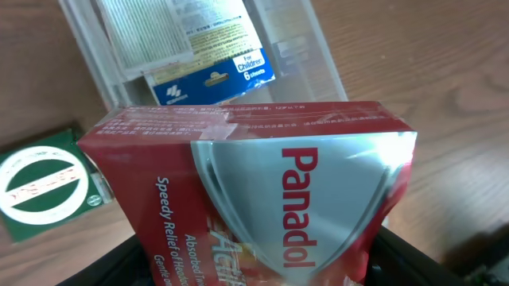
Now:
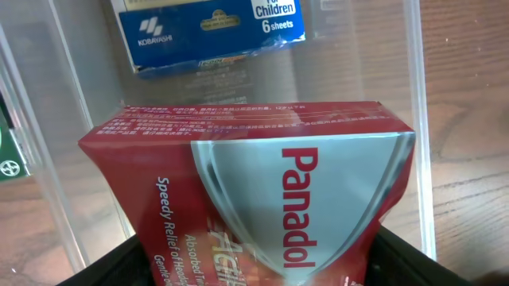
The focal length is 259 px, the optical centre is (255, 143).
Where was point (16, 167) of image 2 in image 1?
[98, 199]
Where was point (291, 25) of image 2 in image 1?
[263, 71]
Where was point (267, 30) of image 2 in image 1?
[248, 78]
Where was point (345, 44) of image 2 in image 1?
[306, 75]
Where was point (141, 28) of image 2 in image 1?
[168, 94]
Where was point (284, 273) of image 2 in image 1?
moved
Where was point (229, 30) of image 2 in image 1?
[223, 83]
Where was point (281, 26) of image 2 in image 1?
[257, 73]
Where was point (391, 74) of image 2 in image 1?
[347, 89]
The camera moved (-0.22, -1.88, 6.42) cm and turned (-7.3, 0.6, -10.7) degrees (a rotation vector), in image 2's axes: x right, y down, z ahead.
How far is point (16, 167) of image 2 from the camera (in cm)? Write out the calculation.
In image 1: (98, 199)
Lens distortion: small
With the camera's turn undone = (98, 199) rotated by (7.3, -0.6, 10.7) degrees = (92, 136)
Shift in x = 92 - 16 = 76 px
Pixels from centre = 92 - 255 = -163 px
Depth = (focal length * move right - pixels from centre * move ahead) / shift = (259 * (-0.22) - (-163) * 6.42) / 76 = (-56.98 - (-1046.46)) / 76 = 989.48 / 76 = 13.0 cm
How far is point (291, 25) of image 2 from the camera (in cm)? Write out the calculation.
In image 1: (263, 71)
Lens distortion: small
With the camera's turn undone = (263, 71) rotated by (7.3, -0.6, 10.7) degrees = (278, 37)
Shift in x = 278 - 291 = -13 px
Pixels from centre = 278 - 255 = 23 px
Depth = (focal length * move right - pixels from centre * move ahead) / shift = (259 * (-0.22) - 23 * 6.42) / (-13) = (-56.98 - 147.66) / (-13) = -204.64 / (-13) = 15.7 cm
